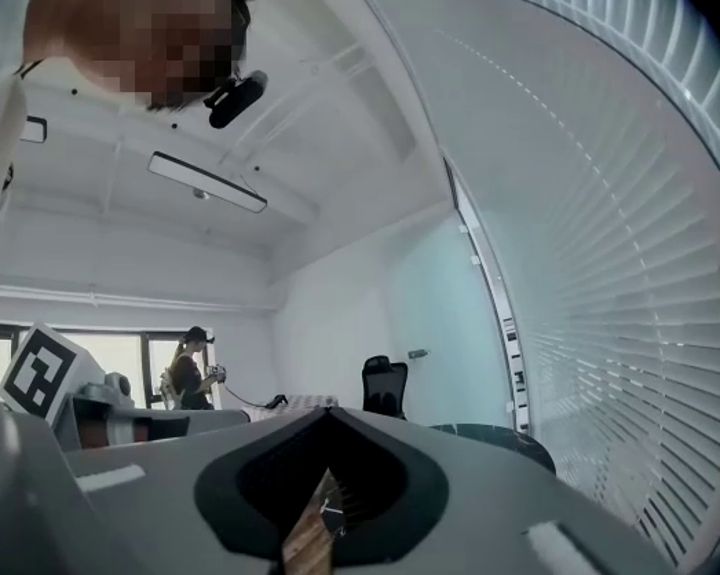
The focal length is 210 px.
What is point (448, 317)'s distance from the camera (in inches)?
78.73

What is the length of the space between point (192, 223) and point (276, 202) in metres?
1.43

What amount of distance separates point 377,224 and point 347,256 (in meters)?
0.57

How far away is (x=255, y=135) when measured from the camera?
6.186 feet

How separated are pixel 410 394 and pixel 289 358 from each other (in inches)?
76.72

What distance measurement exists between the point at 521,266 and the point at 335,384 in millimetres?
2435

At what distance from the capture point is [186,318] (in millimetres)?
2388

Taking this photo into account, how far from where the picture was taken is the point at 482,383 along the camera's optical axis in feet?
5.66

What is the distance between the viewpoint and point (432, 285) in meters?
2.13

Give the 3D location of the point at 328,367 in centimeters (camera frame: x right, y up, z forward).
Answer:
(-41.1, -107.7, 262.2)

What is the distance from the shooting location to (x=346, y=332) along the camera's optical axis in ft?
8.46

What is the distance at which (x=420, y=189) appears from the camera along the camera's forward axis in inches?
96.97

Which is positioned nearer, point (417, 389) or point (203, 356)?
point (417, 389)

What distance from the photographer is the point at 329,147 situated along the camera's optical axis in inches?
94.31

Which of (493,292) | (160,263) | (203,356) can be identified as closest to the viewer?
(493,292)

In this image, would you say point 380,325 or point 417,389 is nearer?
point 417,389

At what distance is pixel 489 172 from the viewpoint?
68.8 centimetres

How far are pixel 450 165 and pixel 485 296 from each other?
121.3 cm

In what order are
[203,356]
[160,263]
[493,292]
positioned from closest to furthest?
[493,292] → [160,263] → [203,356]

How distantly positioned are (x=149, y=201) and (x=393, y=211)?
3.28 m

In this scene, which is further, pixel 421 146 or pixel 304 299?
pixel 304 299

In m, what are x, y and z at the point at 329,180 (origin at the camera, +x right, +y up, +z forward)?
(-0.416, 1.581, 2.902)

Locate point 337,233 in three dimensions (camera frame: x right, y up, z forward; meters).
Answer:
(-0.310, 0.794, 2.981)
